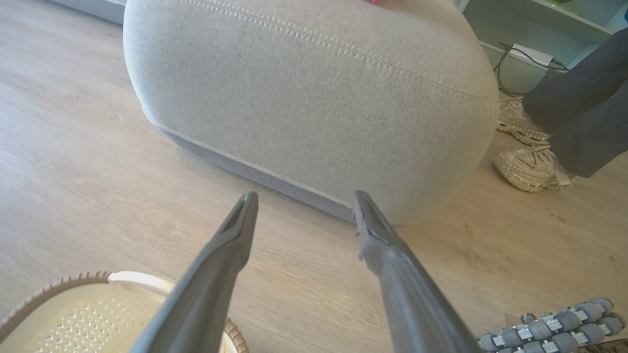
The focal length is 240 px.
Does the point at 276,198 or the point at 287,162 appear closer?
the point at 287,162

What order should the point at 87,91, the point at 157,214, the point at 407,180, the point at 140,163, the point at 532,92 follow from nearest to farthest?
1. the point at 407,180
2. the point at 157,214
3. the point at 140,163
4. the point at 87,91
5. the point at 532,92

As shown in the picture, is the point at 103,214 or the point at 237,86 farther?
the point at 103,214

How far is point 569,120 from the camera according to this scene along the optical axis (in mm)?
732

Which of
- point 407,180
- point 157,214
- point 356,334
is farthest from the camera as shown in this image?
point 157,214

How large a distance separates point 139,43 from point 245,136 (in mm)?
196

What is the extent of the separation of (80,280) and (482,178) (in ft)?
3.007

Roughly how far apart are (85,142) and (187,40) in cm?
40.7

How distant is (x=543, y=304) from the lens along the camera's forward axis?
484 mm

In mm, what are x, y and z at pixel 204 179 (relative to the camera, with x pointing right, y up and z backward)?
(-232, -23, -519)

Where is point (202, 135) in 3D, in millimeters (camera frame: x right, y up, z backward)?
(-186, 57, -409)

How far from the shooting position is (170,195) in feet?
1.567

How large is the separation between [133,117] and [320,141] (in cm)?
53.7

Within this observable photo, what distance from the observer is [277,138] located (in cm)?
35.9

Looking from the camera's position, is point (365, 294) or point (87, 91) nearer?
point (365, 294)

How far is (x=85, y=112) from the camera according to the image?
0.570 metres

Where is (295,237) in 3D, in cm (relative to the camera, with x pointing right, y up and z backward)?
(-3.3, -13.6, -47.4)

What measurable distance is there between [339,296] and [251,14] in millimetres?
448

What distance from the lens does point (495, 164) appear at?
769 mm

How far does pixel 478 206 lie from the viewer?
2.122 ft

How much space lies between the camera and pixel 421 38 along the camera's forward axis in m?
0.284

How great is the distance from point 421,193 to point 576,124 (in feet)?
2.212

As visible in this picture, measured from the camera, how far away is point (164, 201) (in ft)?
1.529
